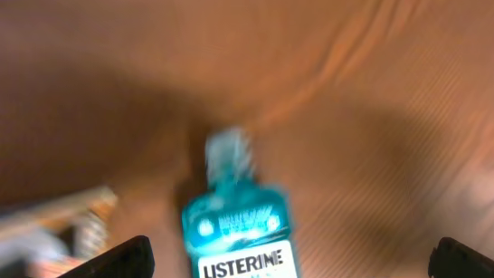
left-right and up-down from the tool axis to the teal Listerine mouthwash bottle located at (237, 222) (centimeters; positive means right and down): (-3, 5)
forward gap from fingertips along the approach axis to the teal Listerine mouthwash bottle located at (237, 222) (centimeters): 8
